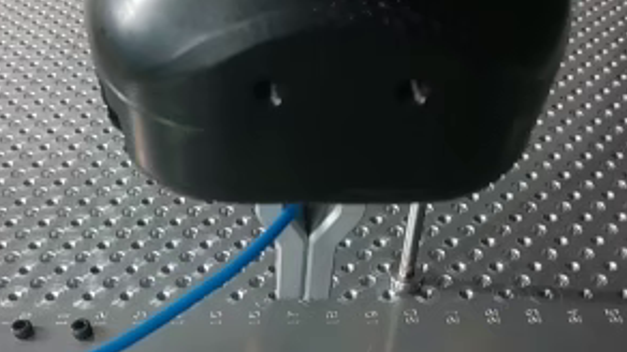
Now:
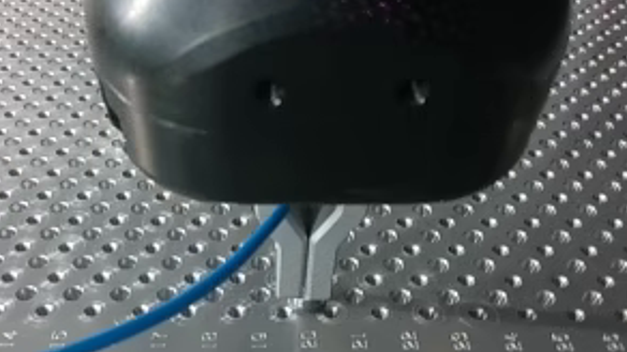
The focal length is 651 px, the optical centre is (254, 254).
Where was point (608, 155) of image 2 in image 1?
[617, 157]
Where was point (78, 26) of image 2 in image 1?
hidden
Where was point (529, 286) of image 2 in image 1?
[549, 270]
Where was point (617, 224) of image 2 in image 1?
[621, 217]
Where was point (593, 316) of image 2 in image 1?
[599, 295]
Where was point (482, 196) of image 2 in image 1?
[510, 194]
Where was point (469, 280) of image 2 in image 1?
[500, 265]
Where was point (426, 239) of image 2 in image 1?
[464, 231]
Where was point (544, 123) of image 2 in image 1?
[563, 127]
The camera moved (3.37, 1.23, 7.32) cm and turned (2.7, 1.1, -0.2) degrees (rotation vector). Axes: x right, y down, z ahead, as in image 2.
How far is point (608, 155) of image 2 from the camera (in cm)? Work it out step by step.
Match in image 1: (617, 157)
Lens distortion: small
With the camera's turn undone = (617, 157) rotated by (-2.7, -1.1, 0.2) degrees = (599, 190)
Parallax in y = 190 − 155 = 35 px
Pixels from centre = 190 − 254 = -64 px
Depth = (focal length × move down − pixels from centre × move ahead) ÷ parallax = (651 × 1.23 − (-64) × 7.32) ÷ 35 = (800.73 − (-468.48)) ÷ 35 = 1269.21 ÷ 35 = 36.3 cm
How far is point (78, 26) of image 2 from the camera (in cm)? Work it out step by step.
Match in image 1: hidden, so can't triangulate
Estimated depth ≈ 48.7 cm
